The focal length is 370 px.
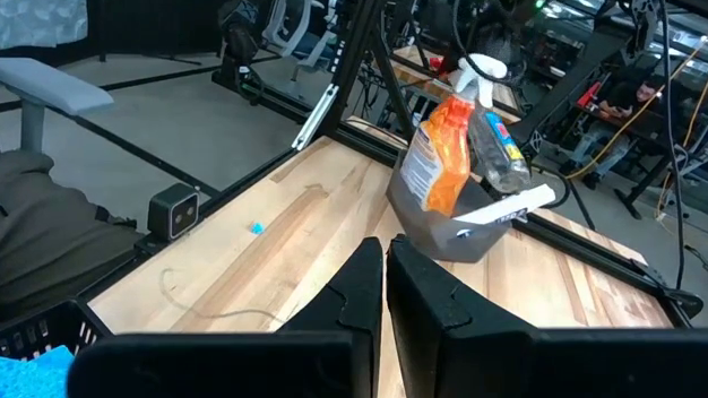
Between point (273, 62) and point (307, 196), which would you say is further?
point (273, 62)

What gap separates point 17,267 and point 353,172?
0.539 metres

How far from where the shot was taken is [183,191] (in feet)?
1.295

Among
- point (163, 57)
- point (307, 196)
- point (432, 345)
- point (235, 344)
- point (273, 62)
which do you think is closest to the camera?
point (235, 344)

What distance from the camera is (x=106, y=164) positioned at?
1.742m

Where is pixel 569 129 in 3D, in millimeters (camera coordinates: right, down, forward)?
(2539, -820, 4298)

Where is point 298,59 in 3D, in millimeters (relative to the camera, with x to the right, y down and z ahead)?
(-412, -1027, 2695)

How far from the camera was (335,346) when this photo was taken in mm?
35

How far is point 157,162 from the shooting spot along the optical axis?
1.884 meters

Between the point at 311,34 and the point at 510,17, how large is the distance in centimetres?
247.1

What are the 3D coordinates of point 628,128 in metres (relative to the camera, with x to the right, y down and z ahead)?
(2.930, -0.755, 3.879)

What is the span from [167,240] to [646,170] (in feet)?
17.899

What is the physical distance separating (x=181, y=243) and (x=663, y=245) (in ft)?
14.488

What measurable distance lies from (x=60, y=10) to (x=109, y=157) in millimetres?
1072

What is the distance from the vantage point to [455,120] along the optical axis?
51.7 centimetres

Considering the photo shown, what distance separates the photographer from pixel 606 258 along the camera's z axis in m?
0.738

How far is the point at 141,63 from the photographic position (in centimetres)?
280.1

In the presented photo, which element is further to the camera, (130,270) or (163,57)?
(163,57)

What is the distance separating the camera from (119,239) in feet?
2.044

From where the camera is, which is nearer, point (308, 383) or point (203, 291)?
point (308, 383)

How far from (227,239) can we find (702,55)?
17.295 ft

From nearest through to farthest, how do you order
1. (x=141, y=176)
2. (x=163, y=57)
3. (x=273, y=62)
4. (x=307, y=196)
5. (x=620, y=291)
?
(x=307, y=196) < (x=620, y=291) < (x=141, y=176) < (x=163, y=57) < (x=273, y=62)

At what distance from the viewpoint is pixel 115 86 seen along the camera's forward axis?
2.375 metres
